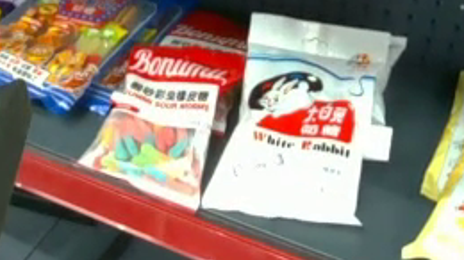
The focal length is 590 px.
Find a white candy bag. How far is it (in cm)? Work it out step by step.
Pixel: (286, 175)
Opposite edges: (241, 105), (365, 138)
Size in pixels = √((365 - 241)² + (138 - 105)²) = 128 px
Actual size ≈ 11.8 cm
Depth = focal length × actual size / size in pixels = 590 × 11.8 / 128 = 54.4 cm
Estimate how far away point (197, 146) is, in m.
0.55
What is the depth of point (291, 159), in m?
0.52
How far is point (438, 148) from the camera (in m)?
0.56
